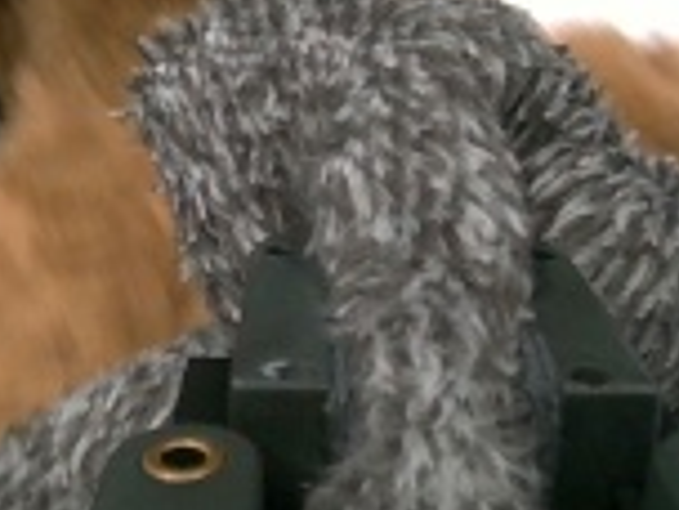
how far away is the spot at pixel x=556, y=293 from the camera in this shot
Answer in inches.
3.6
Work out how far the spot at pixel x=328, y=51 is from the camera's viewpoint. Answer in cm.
13.5
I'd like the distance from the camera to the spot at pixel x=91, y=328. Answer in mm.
148
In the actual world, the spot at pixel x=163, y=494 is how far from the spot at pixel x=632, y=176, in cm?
8.3
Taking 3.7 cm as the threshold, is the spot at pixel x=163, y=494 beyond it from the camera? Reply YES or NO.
YES
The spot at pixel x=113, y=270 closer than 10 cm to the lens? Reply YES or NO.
NO
